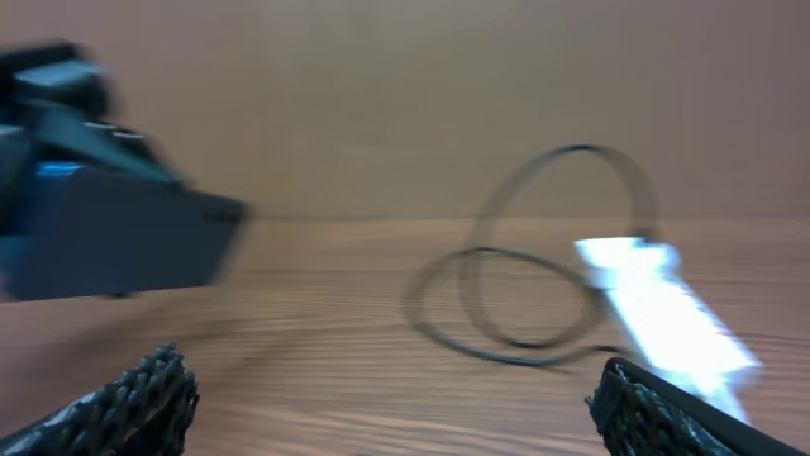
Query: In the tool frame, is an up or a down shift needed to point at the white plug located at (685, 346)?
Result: down
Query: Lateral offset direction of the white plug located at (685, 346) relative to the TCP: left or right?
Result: right
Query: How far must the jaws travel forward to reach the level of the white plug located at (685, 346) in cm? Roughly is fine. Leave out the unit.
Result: 17
